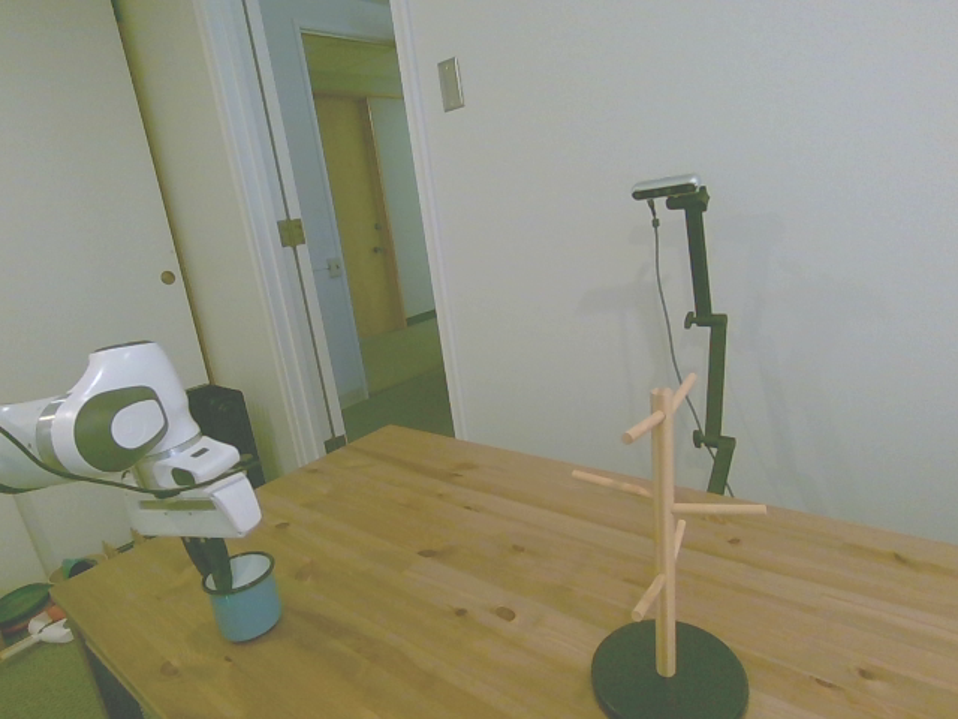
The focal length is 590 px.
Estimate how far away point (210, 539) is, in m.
0.747
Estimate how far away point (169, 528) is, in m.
0.753
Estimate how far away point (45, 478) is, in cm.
61.3
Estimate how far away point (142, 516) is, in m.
0.767
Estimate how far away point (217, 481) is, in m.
0.699
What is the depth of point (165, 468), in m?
0.689
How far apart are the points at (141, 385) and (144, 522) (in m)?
0.222
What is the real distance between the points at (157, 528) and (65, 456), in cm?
21.1
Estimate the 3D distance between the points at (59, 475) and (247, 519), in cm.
19.9
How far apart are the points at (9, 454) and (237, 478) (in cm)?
22.2
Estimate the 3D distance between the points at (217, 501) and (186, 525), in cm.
8.7
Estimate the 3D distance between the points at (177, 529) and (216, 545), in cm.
5.2
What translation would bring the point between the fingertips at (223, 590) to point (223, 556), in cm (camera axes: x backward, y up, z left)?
1.4, 5.0, -0.6
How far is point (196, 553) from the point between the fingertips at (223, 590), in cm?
6.7
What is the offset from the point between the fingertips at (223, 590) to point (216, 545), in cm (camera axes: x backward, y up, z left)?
2.6, 6.8, -0.2
